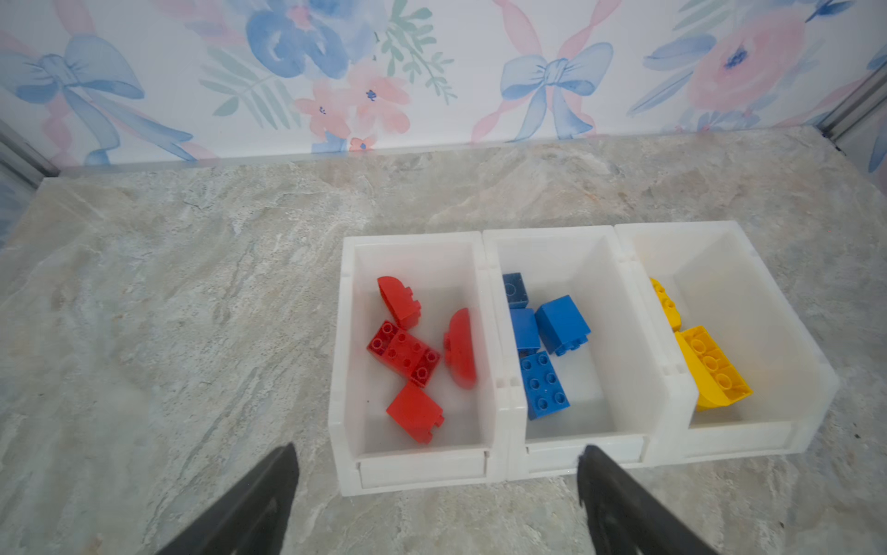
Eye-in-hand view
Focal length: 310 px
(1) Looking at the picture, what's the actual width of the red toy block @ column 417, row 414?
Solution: 39 millimeters
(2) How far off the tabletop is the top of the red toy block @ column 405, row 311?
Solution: 33 millimeters
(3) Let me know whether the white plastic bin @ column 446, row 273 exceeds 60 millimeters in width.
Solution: yes
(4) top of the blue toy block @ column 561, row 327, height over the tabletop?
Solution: 36 millimeters
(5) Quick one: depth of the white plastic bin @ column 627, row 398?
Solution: 253 millimeters
